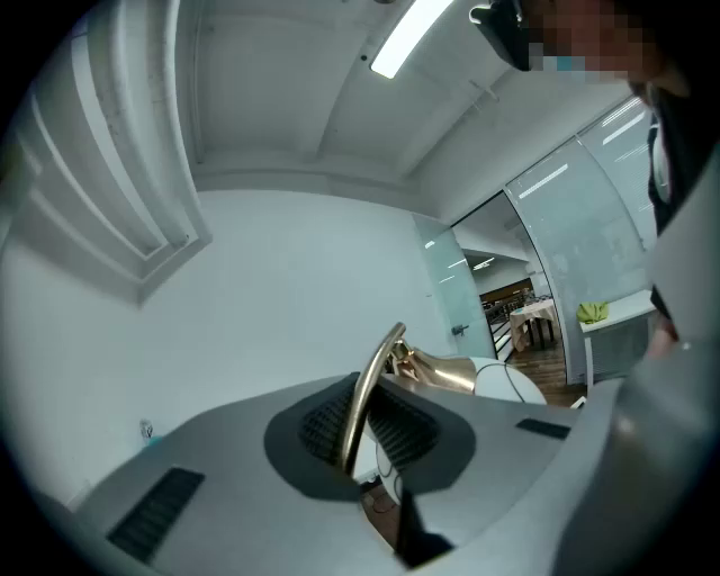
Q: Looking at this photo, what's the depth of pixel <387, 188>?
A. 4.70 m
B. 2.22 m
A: B
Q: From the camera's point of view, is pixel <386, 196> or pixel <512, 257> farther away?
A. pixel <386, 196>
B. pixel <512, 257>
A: B
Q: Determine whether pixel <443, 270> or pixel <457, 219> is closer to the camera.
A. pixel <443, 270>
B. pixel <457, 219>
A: A
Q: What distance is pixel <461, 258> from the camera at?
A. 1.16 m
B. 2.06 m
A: B
